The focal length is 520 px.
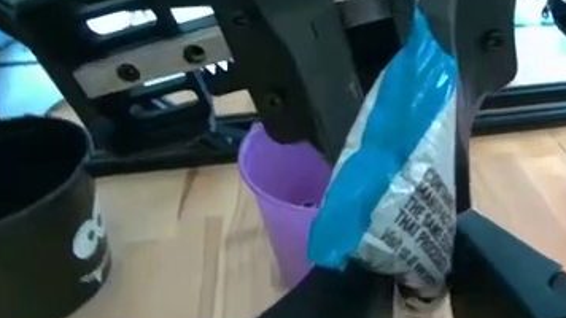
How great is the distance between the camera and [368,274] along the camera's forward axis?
74 mm

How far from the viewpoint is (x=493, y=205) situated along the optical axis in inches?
18.87

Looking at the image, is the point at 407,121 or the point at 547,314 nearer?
the point at 547,314

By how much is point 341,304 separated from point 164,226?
466mm

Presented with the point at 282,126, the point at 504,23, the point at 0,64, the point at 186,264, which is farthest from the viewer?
the point at 0,64

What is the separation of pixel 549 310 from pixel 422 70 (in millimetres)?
43

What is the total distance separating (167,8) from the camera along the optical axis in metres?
0.155

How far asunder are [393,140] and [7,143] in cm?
47.3

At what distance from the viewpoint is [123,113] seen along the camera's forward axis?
6.93 inches

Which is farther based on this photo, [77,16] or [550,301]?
[77,16]

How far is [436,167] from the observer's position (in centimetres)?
7.7

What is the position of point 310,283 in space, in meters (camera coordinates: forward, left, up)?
(0.072, -0.004, -0.017)

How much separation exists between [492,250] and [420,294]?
1.6 centimetres

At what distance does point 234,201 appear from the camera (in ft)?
1.749

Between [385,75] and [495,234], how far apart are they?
0.033m

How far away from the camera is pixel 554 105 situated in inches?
23.21

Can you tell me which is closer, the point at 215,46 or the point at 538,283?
the point at 538,283

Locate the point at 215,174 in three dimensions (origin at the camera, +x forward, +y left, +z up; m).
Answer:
(0.575, 0.069, -0.015)

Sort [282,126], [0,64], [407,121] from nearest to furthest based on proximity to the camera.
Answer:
[407,121] → [282,126] → [0,64]

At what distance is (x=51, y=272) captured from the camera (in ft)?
1.345

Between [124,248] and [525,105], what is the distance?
47.9cm

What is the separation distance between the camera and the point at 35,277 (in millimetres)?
404

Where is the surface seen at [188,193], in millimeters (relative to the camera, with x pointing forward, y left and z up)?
(552, 92, -34)
